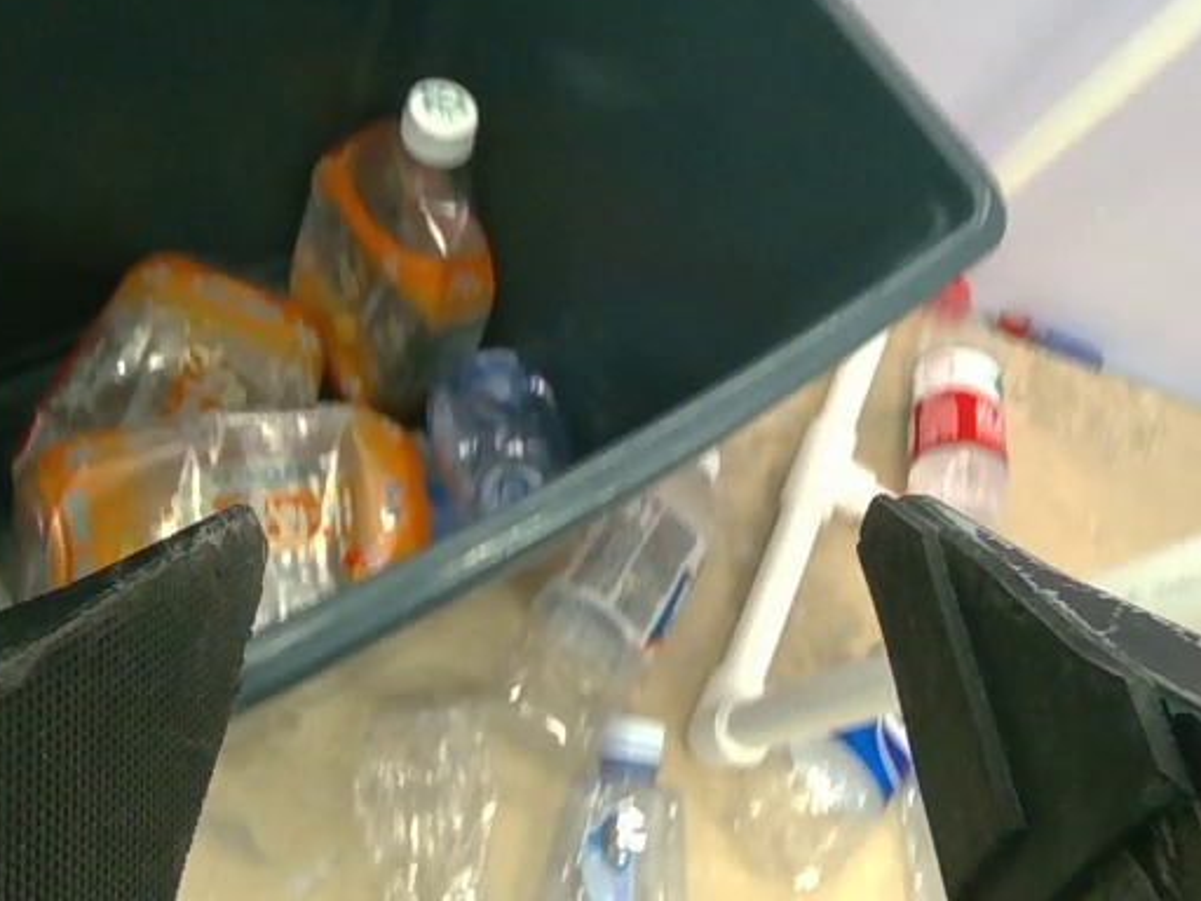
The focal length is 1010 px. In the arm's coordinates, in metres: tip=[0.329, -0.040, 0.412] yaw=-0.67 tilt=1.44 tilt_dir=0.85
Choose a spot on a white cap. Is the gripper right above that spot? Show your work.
White cap: at (437, 116)
Spot straight below the gripper: (289, 847)
Gap right in the picture ~ -0.010 m, ignoring height (the point only appears right of the landing spot because of the viewpoint)
Gap up in the picture ~ 0.251 m
Picture right, in the arm's axes = (cos(yaw), sin(yaw)) = (cos(-0.67), sin(-0.67)) = (0.784, -0.621)
Picture up, in the arm's axes = (-sin(yaw), cos(yaw)) = (0.621, 0.784)
Move = gap right * picture right + gap up * picture up = -0.010 * (0.784, -0.621) + 0.251 * (0.621, 0.784) = (0.148, 0.203) m
Target = tip + move = (0.329, -0.040) + (0.148, 0.203) = (0.477, 0.163) m
Distance to move = sqrt(0.148**2 + 0.203**2) = 0.251 m
Lined up (within 0.02 m)? 0.251 >= 0.02, so no
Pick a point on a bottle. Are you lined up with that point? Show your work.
Bottle: at (390, 266)
Spot straight below the gripper: (289, 847)
Gap right in the picture ~ -0.012 m, ignoring height (the point only appears right of the landing spot because of the viewpoint)
Gap up in the picture ~ 0.220 m
Picture right, in the arm's axes = (cos(yaw), sin(yaw)) = (cos(-0.67), sin(-0.67)) = (0.784, -0.621)
Picture up, in the arm's axes = (-sin(yaw), cos(yaw)) = (0.621, 0.784)
Move = gap right * picture right + gap up * picture up = -0.012 * (0.784, -0.621) + 0.220 * (0.621, 0.784) = (0.127, 0.180) m
Target = tip + move = (0.329, -0.040) + (0.127, 0.180) = (0.456, 0.140) m
Distance to move = sqrt(0.127**2 + 0.180**2) = 0.220 m
Lined up (within 0.02 m)? 0.220 >= 0.02, so no
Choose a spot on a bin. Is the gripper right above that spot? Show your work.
Bin: at (31, 8)
Spot straight below the gripper: (289, 847)
Gap right in the picture ~ -0.156 m
Gap up in the picture ~ 0.230 m
Picture right, in the arm's axes = (cos(yaw), sin(yaw)) = (cos(-0.67), sin(-0.67)) = (0.784, -0.621)
Picture up, in the arm's axes = (-sin(yaw), cos(yaw)) = (0.621, 0.784)
Move = gap right * picture right + gap up * picture up = -0.156 * (0.784, -0.621) + 0.230 * (0.621, 0.784) = (0.021, 0.277) m
Target = tip + move = (0.329, -0.040) + (0.021, 0.277) = (0.350, 0.237) m
Distance to move = sqrt(0.021**2 + 0.277**2) = 0.278 m
Lined up (within 0.02 m)? 0.278 >= 0.02, so no
